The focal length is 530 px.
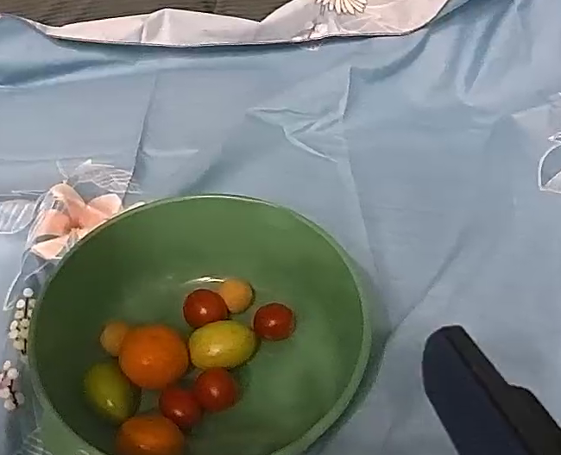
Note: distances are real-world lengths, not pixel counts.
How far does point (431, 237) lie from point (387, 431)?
0.614ft

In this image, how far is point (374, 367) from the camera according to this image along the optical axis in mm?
361

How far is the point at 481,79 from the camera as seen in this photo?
0.581 m

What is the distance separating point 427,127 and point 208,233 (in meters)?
0.298

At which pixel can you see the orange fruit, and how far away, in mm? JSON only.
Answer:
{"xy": [155, 357], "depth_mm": 327}

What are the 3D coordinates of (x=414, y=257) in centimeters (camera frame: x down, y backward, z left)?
(2.6, -43.6, -11.3)

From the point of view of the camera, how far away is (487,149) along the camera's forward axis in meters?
0.536

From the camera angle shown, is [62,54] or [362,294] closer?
[362,294]

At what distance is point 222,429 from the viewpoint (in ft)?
1.070

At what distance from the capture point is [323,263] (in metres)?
0.352

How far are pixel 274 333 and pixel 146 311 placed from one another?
0.315 ft

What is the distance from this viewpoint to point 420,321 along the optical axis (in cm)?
38.9

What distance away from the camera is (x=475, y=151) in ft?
1.761

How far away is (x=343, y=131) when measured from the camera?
0.541 m

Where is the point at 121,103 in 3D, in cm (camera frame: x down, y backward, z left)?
(-14.2, -58.0, 18.2)

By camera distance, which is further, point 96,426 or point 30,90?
point 30,90

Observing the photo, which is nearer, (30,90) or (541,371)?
(541,371)

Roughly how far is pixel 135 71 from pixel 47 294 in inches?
15.95
